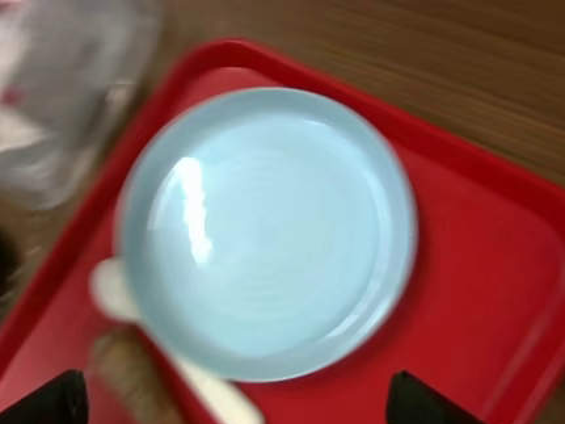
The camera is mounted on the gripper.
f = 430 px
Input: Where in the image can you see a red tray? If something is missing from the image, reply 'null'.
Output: column 504, row 263
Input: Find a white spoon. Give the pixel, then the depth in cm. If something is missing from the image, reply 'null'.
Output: column 117, row 292, 29.7 centimeters
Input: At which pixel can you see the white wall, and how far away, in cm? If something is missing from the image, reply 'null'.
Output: null
